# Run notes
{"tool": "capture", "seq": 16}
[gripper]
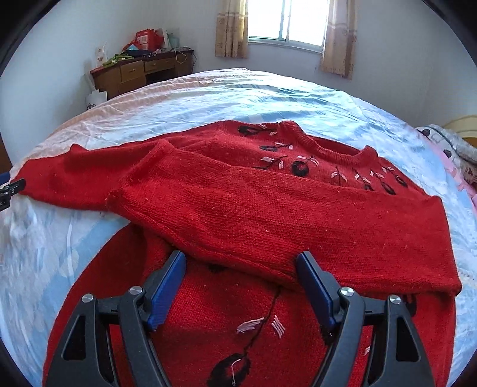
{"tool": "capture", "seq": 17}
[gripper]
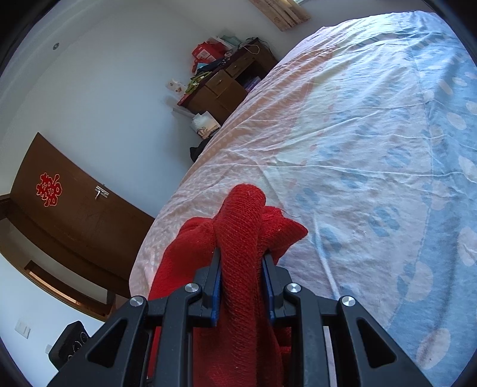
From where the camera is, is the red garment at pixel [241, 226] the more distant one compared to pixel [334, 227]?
No

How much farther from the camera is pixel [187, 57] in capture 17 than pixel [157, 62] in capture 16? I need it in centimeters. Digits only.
32.7

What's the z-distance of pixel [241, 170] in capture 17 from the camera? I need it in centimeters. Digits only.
29.7

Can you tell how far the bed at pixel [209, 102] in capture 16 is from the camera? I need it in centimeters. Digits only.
37.1

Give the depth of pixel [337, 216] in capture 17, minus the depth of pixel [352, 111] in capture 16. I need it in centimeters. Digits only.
-32.5

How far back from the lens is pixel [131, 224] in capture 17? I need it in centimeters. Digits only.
158.5

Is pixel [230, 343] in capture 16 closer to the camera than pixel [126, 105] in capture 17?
Yes

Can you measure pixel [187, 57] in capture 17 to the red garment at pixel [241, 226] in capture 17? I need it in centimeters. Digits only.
246.1

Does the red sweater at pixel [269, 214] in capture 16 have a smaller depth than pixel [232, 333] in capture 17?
No

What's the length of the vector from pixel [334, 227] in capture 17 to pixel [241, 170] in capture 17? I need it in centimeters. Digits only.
19.0

